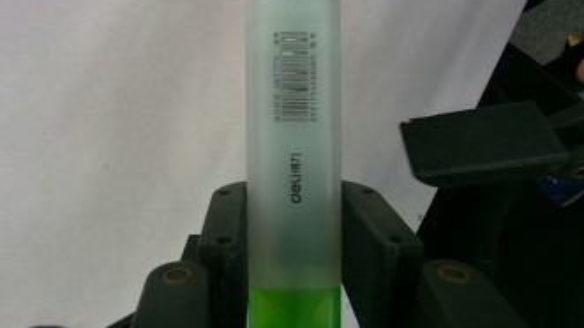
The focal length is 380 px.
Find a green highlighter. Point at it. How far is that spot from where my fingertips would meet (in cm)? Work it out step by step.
Where the fingertips would meet: pixel (293, 212), depth ≈ 11.4 cm
Green highlighter: pixel (293, 103), depth ≈ 8.4 cm
Ahead = object depth − fingertip depth = 8.4 − 11.4 = -3.0 cm
Right of the fingertips ≈ -0.2 cm
Down from the fingertips ≈ -2.6 cm
Distance = √(ahead² + right² + down²) = √((-3.0)² + (-0.2)² + (-2.6)²) = 4.0 cm
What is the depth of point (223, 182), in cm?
17.3
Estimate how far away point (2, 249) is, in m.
0.155
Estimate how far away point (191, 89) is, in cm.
17.0
